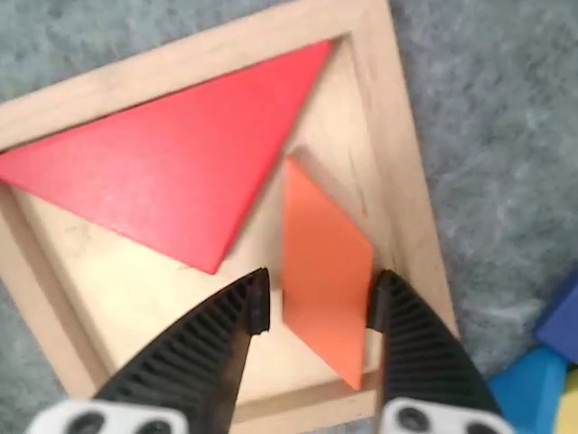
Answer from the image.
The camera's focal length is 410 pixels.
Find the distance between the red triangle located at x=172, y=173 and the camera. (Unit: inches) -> 4.4 inches
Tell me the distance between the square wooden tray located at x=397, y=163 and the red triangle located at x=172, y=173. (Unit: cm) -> 6.0 centimetres
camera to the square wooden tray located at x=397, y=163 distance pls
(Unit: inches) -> 4.3 inches
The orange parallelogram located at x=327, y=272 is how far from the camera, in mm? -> 121 millimetres
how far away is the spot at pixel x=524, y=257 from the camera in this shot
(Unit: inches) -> 4.6 inches
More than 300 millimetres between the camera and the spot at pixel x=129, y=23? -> no
